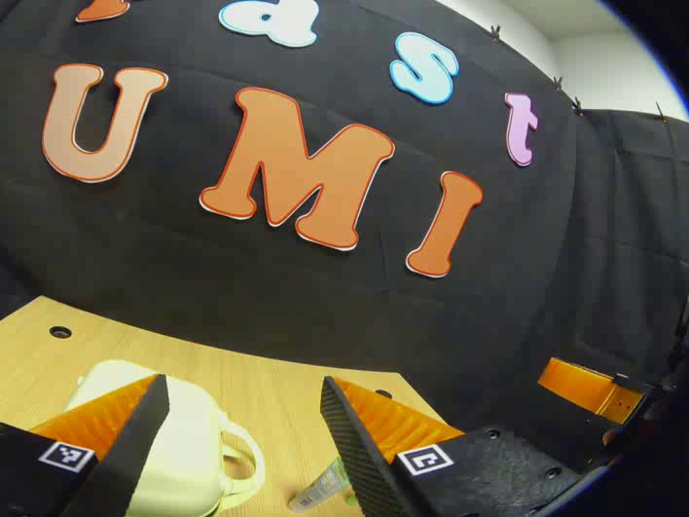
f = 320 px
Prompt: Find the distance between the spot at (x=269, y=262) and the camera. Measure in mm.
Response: 694

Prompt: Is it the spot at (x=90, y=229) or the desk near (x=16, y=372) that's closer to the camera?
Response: desk near (x=16, y=372)

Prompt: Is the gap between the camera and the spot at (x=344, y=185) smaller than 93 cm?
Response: Yes.

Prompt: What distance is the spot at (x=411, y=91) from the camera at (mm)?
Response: 652

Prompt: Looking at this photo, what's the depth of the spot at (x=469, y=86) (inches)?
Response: 25.4

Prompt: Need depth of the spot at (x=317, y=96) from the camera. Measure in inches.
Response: 23.3

